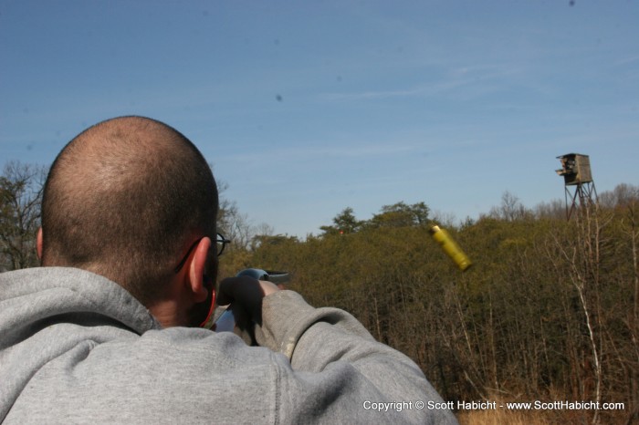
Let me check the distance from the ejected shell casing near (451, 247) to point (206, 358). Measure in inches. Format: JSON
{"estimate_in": 23.7}
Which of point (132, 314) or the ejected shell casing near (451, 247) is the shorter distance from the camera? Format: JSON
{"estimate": "point (132, 314)"}
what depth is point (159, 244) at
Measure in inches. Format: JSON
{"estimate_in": 28.5}
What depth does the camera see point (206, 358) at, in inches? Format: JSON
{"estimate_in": 25.2}
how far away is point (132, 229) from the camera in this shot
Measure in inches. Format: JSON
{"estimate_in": 28.2}
